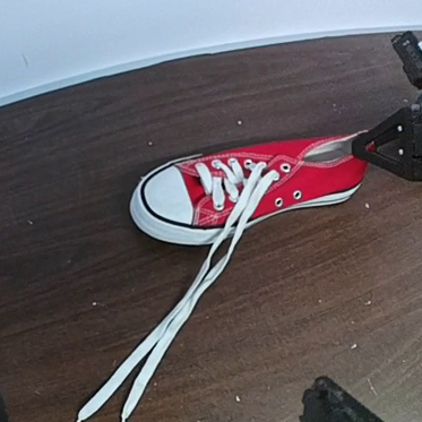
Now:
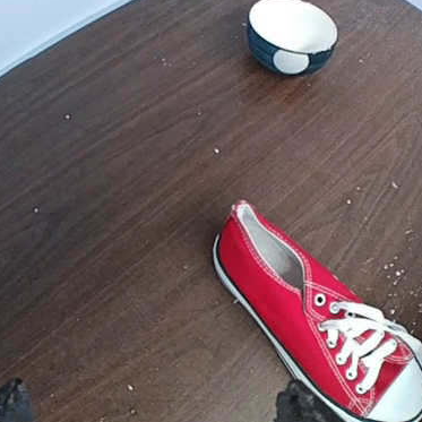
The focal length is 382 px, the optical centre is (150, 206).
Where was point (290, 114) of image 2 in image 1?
out of view
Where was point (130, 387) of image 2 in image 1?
[238, 398]
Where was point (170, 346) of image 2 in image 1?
[286, 370]
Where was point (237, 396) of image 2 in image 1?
out of view
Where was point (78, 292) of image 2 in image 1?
[215, 291]
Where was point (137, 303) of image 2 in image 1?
[269, 320]
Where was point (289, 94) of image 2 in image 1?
out of view
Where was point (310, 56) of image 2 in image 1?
out of view
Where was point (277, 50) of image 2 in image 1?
out of view
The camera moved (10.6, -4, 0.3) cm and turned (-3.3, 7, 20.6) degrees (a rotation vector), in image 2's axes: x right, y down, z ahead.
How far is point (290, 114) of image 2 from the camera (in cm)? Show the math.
Match in image 1: out of view, so can't triangulate
Estimated depth: about 41.3 cm
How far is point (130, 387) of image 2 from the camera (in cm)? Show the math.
Match in image 1: (238, 398)
Lens distortion: too large to triangulate
Estimated depth: about 30.5 cm
